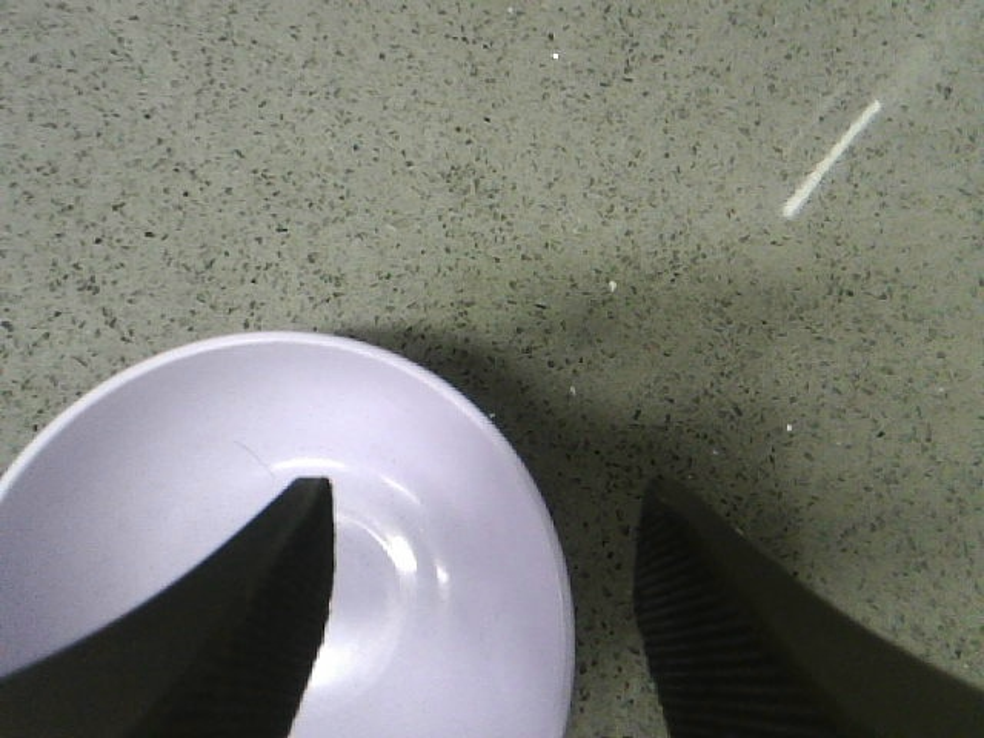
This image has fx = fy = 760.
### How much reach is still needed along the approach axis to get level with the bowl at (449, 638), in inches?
2.2 inches from the fingertips.

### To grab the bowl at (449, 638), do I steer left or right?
Looks like left.

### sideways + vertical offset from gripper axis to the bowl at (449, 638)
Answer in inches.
It's 0.4 inches to the left and 2.8 inches down.

